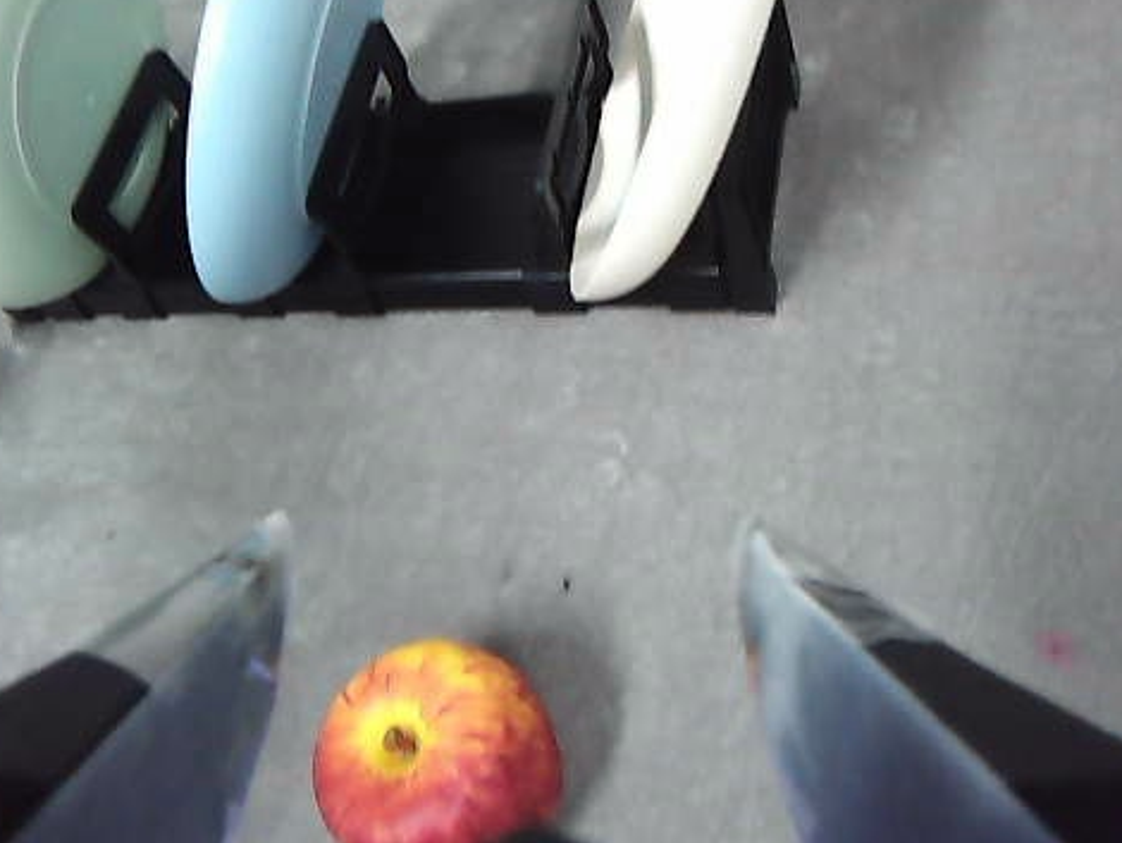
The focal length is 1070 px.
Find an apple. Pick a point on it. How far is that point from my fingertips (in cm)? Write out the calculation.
Where the fingertips would meet: pixel (516, 553), depth ≈ 13.4 cm
Apple: pixel (438, 755), depth ≈ 30.8 cm
Ahead = object depth - fingertip depth = 30.8 - 13.4 = 17.4 cm
Right of the fingertips ≈ -2.3 cm
Down from the fingertips ≈ 9.1 cm
Total distance = sqrt(ahead^2 + right^2 + down^2) = sqrt(17.4^2 + (-2.3)^2 + 9.1^2) = 19.8 cm
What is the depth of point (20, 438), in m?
0.52
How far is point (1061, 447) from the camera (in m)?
0.35
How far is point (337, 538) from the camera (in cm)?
43.3
